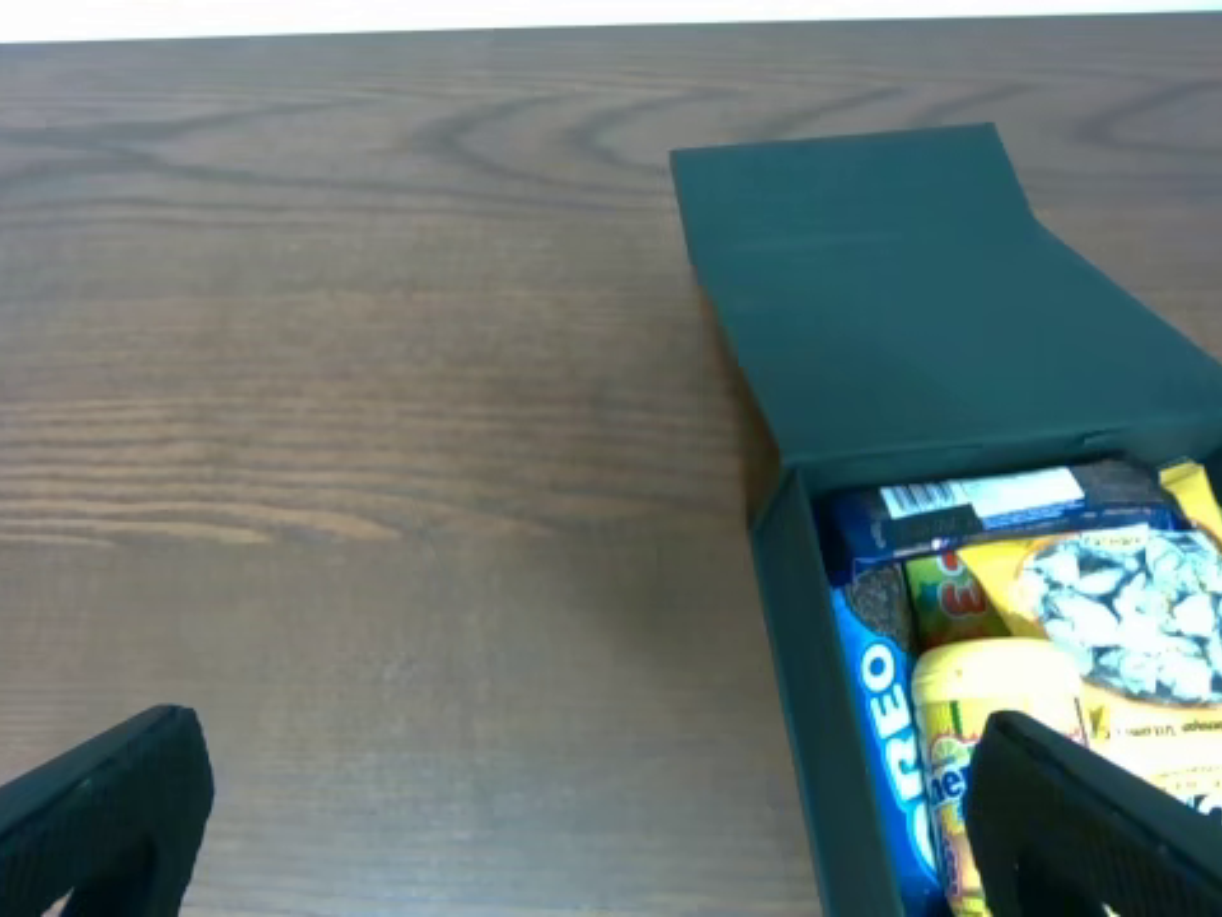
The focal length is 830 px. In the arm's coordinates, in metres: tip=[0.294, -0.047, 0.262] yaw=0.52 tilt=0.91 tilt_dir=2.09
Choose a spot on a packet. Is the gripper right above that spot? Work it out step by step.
Packet: pixel (1131, 594)
Where the gripper would land: (570, 830)
Error right in the image ≈ 0.217 m
Error up in the image ≈ 0.082 m
Image right, in the arm's axes = (cos(yaw), sin(yaw)) = (cos(0.52), sin(0.52)) = (0.868, 0.497)
Image up, in the arm's axes = (-sin(yaw), cos(yaw)) = (-0.497, 0.868)
Move = error right · image right + error up · image up = 0.217 · (0.868, 0.497) + 0.082 · (-0.497, 0.868) = (0.148, 0.179) m
New position = tip + move = (0.294, -0.047) + (0.148, 0.179) = (0.442, 0.132) m
Length of the move = √(0.148² + 0.179²) = 0.232 m
Lined up (within 0.02 m)? 0.232 ≥ 0.02, so no
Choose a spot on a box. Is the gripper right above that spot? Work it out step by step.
Box: pixel (945, 352)
Where the gripper would land: (570, 830)
Error right in the image ≈ 0.167 m
Error up in the image ≈ 0.198 m
Image right, in the arm's axes = (cos(yaw), sin(yaw)) = (cos(0.52), sin(0.52)) = (0.868, 0.497)
Image up, in the arm's axes = (-sin(yaw), cos(yaw)) = (-0.497, 0.868)
Move = error right · image right + error up · image up = 0.167 · (0.868, 0.497) + 0.198 · (-0.497, 0.868) = (0.047, 0.255) m
New position = tip + move = (0.294, -0.047) + (0.047, 0.255) = (0.341, 0.208) m
Length of the move = √(0.047² + 0.255²) = 0.259 m
Lined up (within 0.02 m)? 0.259 ≥ 0.02, so no
